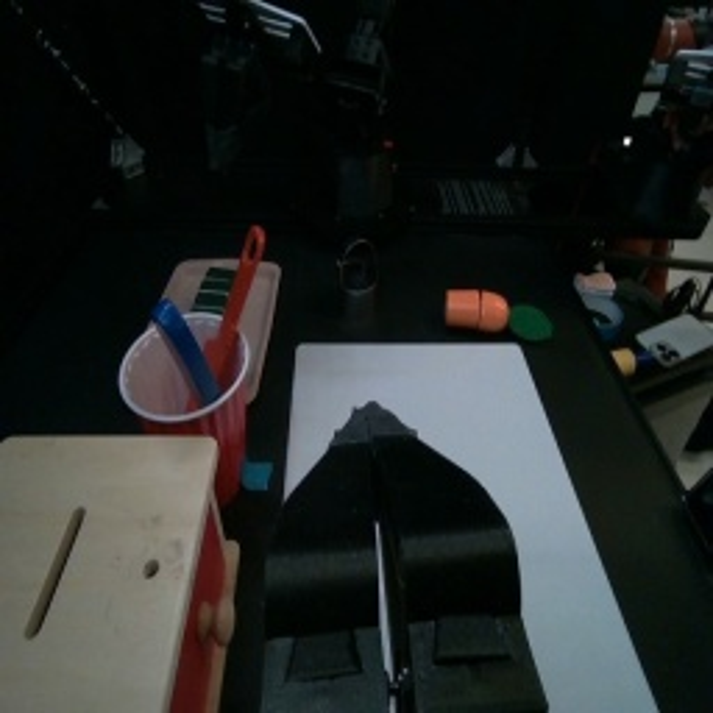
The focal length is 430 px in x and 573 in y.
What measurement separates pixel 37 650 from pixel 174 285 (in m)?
0.422

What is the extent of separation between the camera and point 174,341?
26.5 cm

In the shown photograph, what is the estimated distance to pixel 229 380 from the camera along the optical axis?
358 millimetres

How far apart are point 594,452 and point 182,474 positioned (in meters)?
0.383

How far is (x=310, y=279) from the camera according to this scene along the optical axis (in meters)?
0.593

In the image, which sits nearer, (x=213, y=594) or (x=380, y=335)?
(x=213, y=594)

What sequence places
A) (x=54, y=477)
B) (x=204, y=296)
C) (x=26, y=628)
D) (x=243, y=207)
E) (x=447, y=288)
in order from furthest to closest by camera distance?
1. (x=243, y=207)
2. (x=447, y=288)
3. (x=204, y=296)
4. (x=54, y=477)
5. (x=26, y=628)

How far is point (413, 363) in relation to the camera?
1.632ft

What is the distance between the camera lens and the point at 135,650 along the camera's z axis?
0.206 meters

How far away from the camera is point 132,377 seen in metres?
0.328

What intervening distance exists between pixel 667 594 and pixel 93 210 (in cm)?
81.4

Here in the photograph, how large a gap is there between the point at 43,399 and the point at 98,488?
27.2 cm

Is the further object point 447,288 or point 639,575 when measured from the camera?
point 447,288

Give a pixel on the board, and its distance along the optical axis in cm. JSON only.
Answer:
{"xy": [488, 447], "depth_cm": 42.9}

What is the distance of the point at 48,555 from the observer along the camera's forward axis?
233 mm

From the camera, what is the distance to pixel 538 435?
0.437 meters

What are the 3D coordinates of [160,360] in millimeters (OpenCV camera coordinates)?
(-166, -2, 360)

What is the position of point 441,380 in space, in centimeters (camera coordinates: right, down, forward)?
(9.4, 1.3, 48.2)
